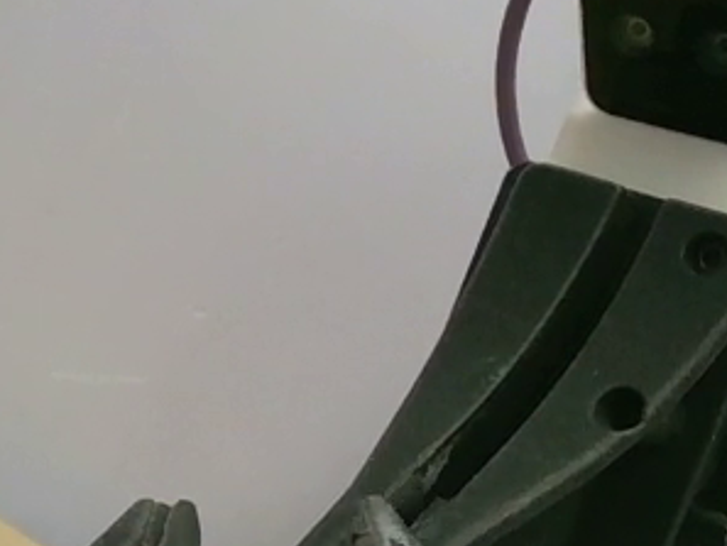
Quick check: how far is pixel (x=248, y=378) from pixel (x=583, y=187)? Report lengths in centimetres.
It comes to 51.6 cm.
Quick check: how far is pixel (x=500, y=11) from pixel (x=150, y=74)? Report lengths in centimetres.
It comes to 21.9 cm.
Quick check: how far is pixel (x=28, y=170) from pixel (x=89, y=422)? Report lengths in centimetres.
It comes to 17.0 cm.
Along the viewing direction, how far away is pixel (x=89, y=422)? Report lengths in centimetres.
It's 69.4 cm away.
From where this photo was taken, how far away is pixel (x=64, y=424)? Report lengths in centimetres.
It's 69.3 cm away.
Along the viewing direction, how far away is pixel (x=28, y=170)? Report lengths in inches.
The depth is 26.0 in.
